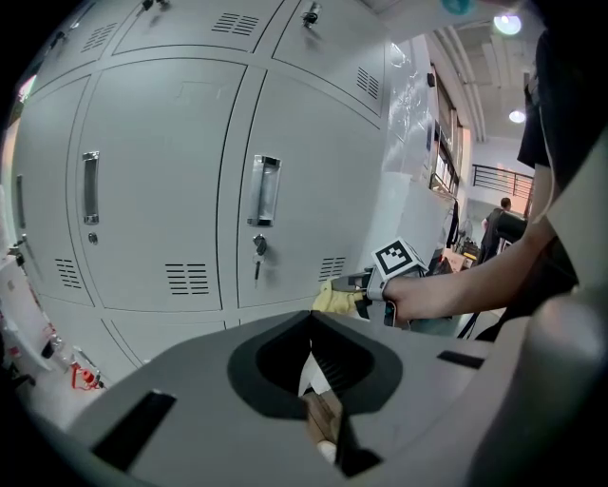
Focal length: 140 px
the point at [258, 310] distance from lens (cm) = 27.5
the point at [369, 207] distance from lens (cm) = 32.6
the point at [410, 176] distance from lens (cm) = 27.6
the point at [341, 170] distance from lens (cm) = 25.6
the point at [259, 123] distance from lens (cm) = 16.8
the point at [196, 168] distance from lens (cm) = 15.2
